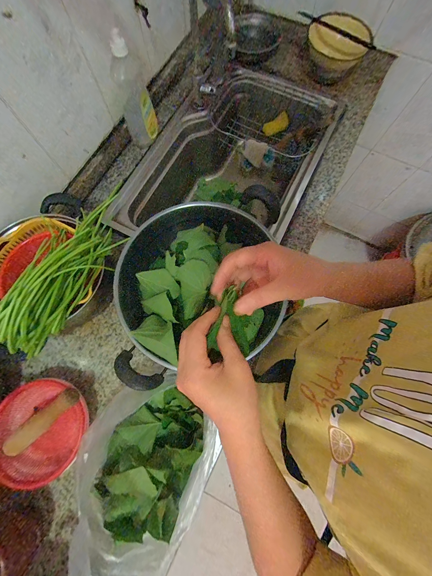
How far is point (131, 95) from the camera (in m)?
0.547
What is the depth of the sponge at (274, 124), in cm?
83.0
